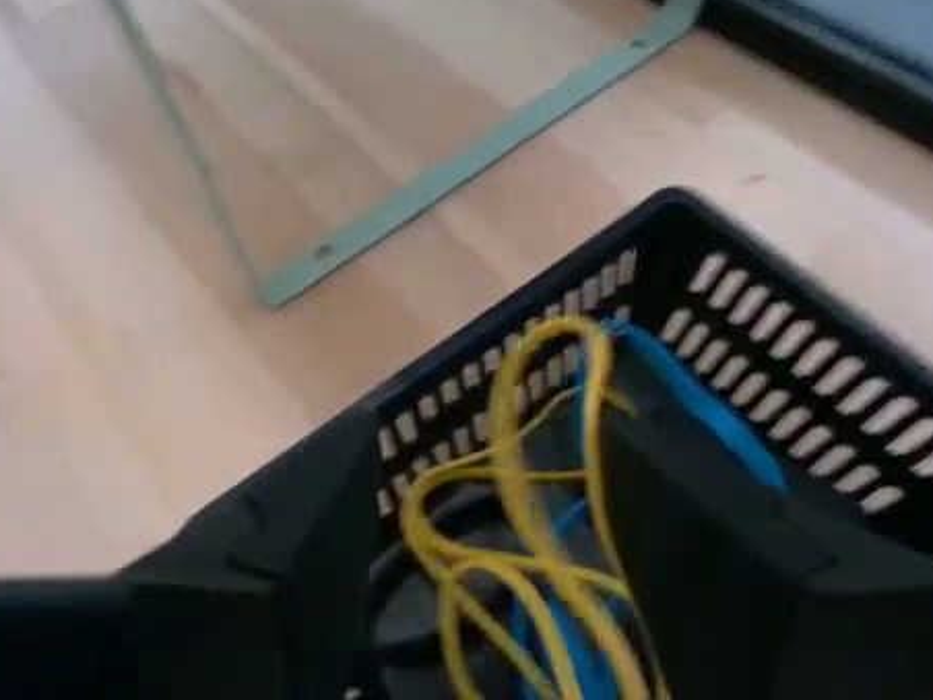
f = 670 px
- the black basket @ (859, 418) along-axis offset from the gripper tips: 5 centimeters
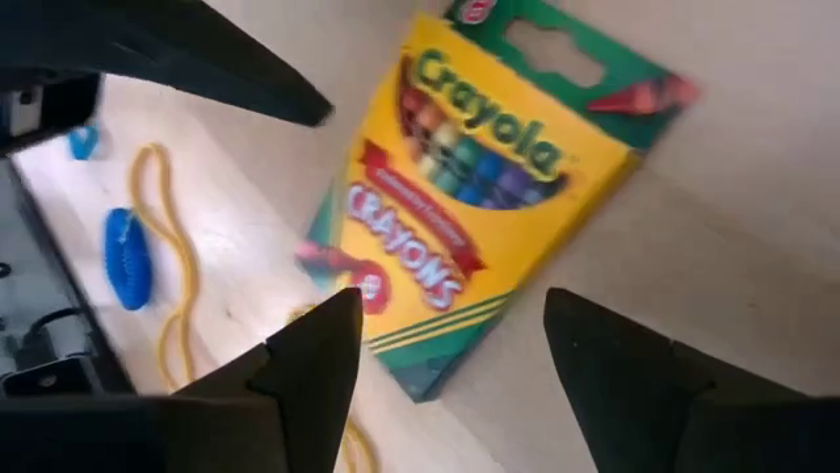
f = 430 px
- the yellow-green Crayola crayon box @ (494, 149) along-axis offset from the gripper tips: 2 centimeters
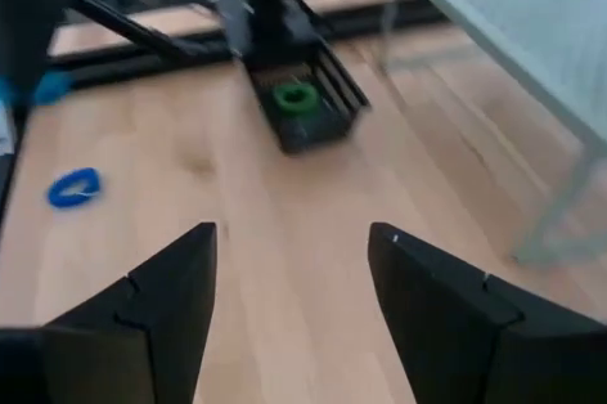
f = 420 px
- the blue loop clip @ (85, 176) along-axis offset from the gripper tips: 35 centimeters
